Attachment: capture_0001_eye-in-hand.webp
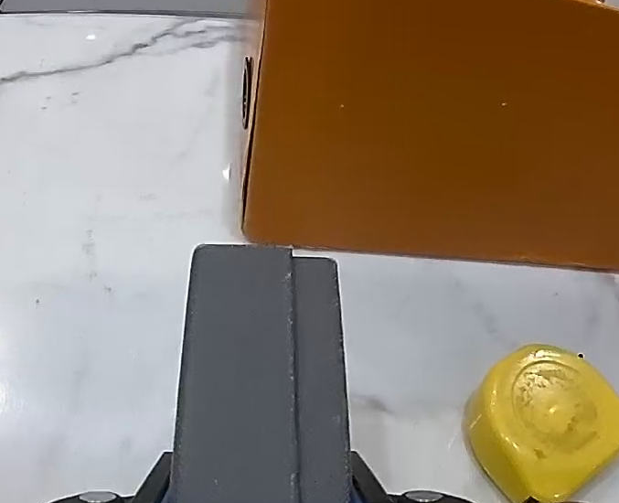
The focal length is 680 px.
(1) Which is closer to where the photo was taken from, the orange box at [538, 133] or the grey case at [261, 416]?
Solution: grey case
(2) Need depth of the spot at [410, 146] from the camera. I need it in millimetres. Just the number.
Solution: 230
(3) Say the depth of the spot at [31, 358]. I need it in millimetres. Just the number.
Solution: 213
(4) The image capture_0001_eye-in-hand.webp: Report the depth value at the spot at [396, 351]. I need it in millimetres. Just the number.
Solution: 237
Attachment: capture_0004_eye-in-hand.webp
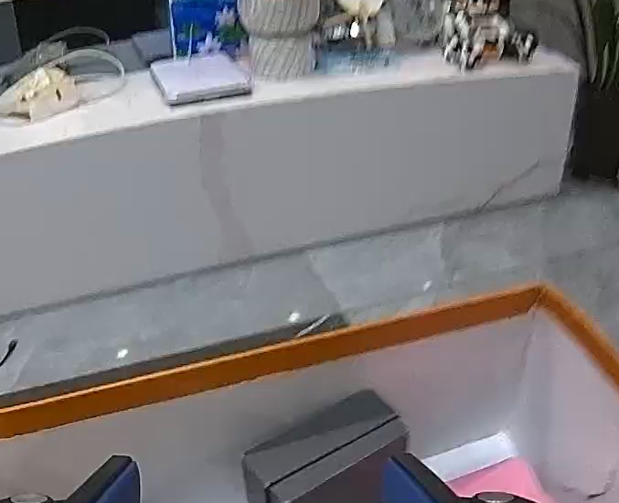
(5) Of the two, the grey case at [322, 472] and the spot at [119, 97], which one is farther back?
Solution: spot at [119, 97]
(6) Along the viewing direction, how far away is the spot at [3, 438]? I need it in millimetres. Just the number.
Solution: 260
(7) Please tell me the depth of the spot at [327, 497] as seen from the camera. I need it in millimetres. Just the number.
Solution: 288
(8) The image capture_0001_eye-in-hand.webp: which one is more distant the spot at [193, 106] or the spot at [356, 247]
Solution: spot at [193, 106]
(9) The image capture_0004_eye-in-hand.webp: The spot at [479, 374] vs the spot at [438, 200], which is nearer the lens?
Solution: spot at [479, 374]
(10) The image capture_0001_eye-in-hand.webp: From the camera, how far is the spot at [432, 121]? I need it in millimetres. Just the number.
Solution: 223
